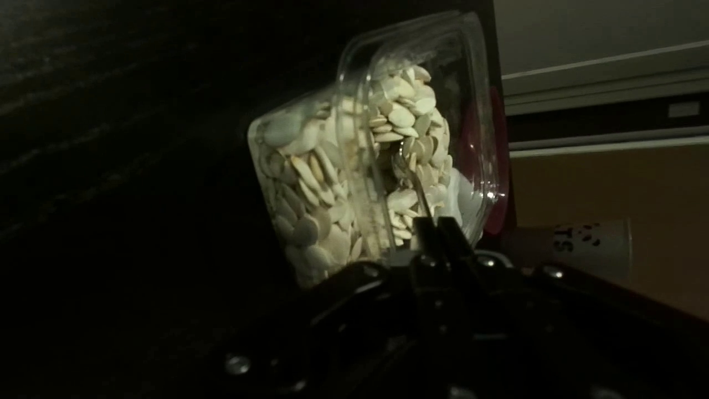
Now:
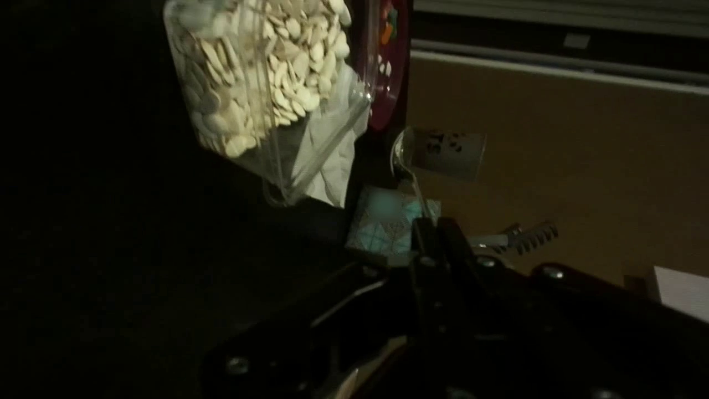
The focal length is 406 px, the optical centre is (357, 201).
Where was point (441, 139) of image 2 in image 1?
[569, 235]
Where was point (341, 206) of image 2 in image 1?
hidden
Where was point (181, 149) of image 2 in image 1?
[276, 295]
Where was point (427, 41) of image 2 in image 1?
[511, 141]
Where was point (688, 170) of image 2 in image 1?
out of view
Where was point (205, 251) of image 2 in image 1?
out of view
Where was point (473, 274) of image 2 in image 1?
on the gripper
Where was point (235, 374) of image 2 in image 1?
on the gripper
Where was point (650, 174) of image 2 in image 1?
out of view
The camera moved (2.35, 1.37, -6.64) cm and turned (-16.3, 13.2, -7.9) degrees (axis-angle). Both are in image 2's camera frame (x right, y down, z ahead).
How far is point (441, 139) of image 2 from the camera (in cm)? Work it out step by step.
Match in image 1: (569, 235)
Lens distortion: small
Corrected for the turn = (569, 235) rotated by (16.3, -13.2, 7.9) degrees = (464, 141)
Parallax in x = 464 − 441 = 23 px
Pixels from centre = 464 − 357 = 107 px
Depth = (focal length × move right − pixels from centre × move ahead) / parallax = (406 × 2.35 − 107 × (-6.64)) / 23 = (954.1 − (-710.48)) / 23 = 1664.58 / 23 = 72.4 cm
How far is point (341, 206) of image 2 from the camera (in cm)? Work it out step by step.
Match in image 1: hidden, so can't triangulate
Estimated depth ≈ 54.8 cm
